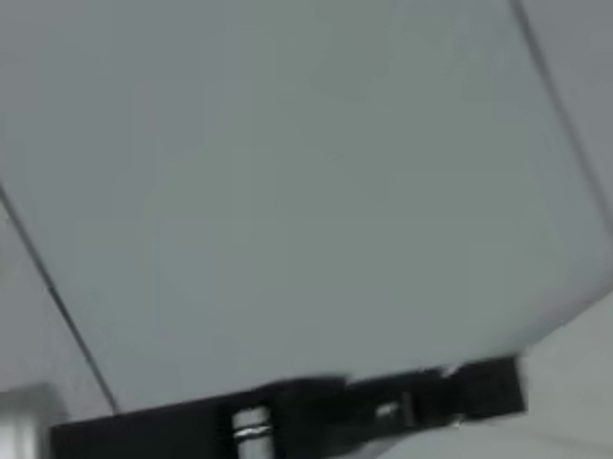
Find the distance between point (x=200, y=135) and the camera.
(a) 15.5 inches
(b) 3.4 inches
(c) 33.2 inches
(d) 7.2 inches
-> c
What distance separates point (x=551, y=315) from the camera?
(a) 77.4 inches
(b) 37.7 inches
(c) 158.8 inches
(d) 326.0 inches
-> b
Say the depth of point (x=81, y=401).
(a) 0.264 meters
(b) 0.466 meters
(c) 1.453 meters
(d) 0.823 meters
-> d
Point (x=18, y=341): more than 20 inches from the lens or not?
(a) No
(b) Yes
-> b
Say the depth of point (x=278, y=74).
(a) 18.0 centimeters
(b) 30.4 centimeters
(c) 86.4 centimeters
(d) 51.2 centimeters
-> c
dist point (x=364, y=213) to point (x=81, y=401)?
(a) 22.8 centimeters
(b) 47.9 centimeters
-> a
